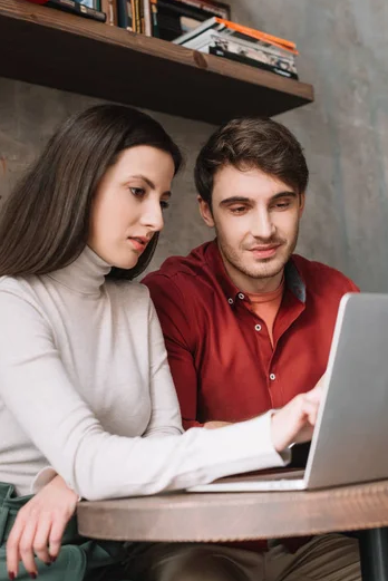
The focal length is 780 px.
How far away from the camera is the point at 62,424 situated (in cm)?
112

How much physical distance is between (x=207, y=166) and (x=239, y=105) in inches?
21.7

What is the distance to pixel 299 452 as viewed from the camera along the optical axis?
1.26 meters

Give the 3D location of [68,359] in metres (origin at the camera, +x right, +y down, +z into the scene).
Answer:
(-0.22, 0.12, 1.39)

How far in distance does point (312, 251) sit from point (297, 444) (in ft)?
6.27

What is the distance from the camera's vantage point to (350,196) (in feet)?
10.8

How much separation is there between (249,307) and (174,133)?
0.93 metres

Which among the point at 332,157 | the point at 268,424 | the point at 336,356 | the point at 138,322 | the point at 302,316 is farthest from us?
the point at 332,157

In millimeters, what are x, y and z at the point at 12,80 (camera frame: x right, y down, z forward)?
(-520, -601, 2236)

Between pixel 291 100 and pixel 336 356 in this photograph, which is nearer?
pixel 336 356

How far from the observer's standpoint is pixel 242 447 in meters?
1.01

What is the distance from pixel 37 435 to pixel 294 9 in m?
2.51

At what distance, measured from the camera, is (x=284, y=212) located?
1.98 m

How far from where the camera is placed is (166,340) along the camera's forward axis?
71.3 inches

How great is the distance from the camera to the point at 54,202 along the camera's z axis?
1446 millimetres

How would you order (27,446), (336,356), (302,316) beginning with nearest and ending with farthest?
(336,356) < (27,446) < (302,316)

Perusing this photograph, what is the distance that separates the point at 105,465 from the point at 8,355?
0.26 meters

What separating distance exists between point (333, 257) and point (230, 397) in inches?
58.7

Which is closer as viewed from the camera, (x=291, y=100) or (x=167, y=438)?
(x=167, y=438)

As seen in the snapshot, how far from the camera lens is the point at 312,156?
315 centimetres

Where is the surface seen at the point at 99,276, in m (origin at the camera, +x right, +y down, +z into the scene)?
(-0.18, -0.03, 1.50)

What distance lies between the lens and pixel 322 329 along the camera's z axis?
77.6 inches

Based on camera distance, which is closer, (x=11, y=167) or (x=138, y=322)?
(x=138, y=322)
